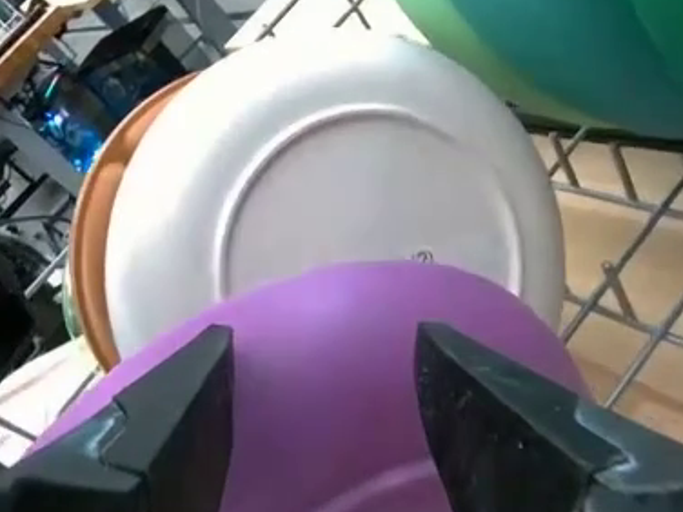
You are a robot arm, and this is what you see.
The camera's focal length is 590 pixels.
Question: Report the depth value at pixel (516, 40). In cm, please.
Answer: 24 cm

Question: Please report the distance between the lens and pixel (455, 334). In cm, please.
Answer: 10 cm

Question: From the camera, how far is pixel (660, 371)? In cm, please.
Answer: 29 cm

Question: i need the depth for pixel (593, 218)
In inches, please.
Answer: 14 in

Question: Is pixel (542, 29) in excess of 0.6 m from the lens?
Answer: no

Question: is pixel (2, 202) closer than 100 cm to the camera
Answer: no

